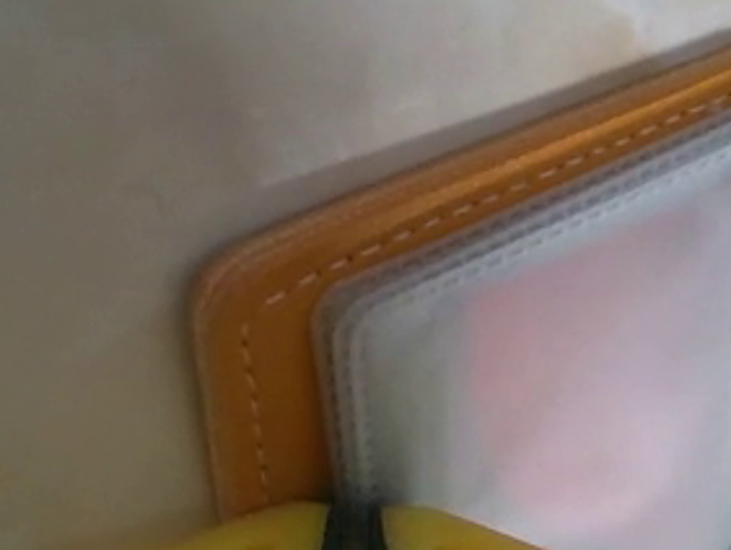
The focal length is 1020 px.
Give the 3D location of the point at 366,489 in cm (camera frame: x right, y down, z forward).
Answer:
(0.0, 1.8, 8.9)

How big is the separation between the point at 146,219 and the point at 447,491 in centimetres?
4.0

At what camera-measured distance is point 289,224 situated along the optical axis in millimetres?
78

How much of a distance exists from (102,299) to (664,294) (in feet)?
0.175

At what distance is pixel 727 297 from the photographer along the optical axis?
102mm

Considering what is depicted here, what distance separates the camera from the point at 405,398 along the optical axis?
8.7cm

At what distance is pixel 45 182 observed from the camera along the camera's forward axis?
66 mm

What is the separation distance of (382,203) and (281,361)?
1.5 cm

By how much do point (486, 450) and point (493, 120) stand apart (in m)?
0.030

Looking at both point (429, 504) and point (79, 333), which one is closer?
point (79, 333)

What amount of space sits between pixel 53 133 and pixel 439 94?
1.21 inches

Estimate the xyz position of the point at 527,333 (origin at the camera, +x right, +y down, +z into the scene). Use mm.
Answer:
(14, 5, 91)

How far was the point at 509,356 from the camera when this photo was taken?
0.091 metres

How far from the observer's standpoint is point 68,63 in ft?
0.204

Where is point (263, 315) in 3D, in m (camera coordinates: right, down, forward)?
(-0.008, 0.003, 0.078)

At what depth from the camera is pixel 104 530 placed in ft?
0.280

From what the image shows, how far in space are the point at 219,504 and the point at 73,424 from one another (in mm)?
17

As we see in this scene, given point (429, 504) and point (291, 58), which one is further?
point (429, 504)

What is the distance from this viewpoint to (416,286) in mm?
81

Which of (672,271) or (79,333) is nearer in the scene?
(79,333)

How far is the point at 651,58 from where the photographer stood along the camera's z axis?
0.092 metres
